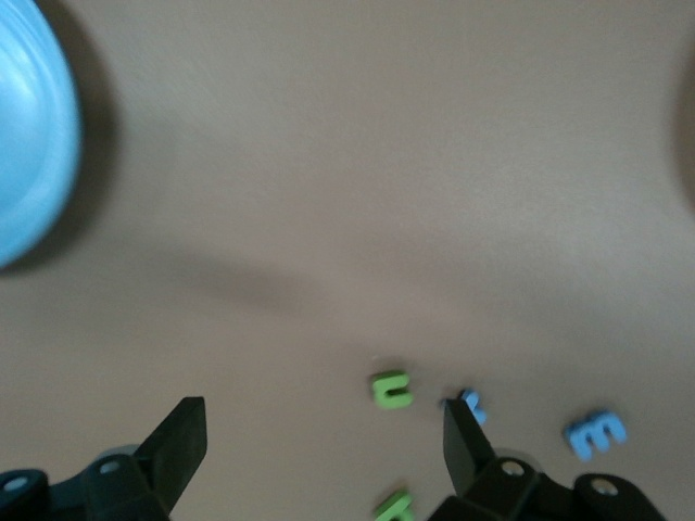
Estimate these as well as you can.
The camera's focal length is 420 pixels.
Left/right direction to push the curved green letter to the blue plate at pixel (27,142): left.
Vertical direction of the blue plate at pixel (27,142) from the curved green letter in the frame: up
